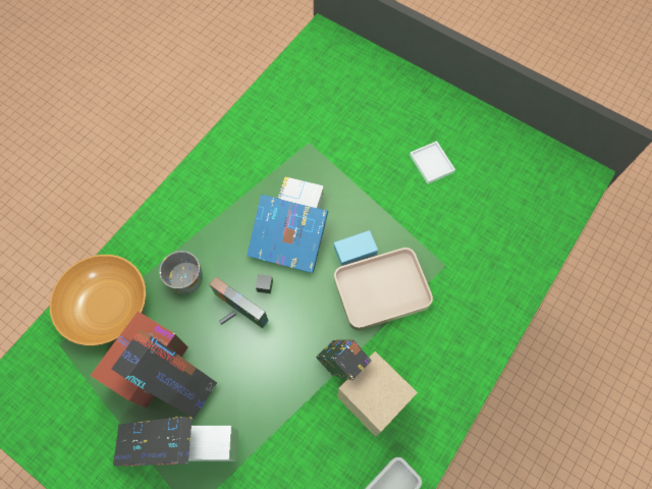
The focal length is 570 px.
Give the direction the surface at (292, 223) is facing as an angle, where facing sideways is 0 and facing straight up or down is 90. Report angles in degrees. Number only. 63
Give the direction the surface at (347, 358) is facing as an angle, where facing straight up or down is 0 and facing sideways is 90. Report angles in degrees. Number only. 18
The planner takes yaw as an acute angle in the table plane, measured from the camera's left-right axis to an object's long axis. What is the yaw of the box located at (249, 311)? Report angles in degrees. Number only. 35
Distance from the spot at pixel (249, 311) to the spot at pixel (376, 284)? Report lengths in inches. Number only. 9.6
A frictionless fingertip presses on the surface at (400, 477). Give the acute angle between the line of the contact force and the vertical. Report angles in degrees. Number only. 0
